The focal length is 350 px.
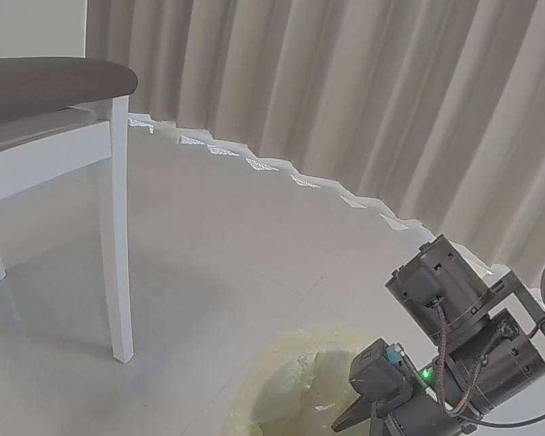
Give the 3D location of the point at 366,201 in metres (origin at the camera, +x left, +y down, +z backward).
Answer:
(-0.383, -0.074, -1.451)

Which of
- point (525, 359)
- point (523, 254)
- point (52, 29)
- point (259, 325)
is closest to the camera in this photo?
point (525, 359)

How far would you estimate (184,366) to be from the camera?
56.1cm

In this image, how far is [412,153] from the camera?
129.1 cm

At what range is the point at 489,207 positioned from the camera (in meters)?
1.211

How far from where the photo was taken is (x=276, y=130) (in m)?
1.544

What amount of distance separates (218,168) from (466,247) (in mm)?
1044

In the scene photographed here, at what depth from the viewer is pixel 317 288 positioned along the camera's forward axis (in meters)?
0.858

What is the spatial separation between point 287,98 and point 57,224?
1.022 meters

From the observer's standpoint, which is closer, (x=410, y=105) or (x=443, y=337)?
(x=443, y=337)

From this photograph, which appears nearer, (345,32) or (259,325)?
(259,325)

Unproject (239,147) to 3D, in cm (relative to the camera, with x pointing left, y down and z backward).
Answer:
(15.6, -33.6, -169.2)

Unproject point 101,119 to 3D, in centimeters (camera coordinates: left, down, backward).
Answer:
(17.8, -11.1, -35.2)

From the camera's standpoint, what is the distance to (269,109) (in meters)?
1.499

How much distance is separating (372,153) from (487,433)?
40.91 inches

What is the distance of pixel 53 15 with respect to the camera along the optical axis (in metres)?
1.600

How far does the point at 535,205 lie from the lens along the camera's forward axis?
109.0 cm

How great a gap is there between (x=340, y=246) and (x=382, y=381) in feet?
2.743

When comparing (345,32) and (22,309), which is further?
(345,32)

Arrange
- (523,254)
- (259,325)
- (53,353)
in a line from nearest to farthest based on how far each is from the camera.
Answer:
1. (53,353)
2. (259,325)
3. (523,254)

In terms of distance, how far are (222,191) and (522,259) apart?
1142 millimetres

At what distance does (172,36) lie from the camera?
1.618m

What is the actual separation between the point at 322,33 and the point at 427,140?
0.577 metres
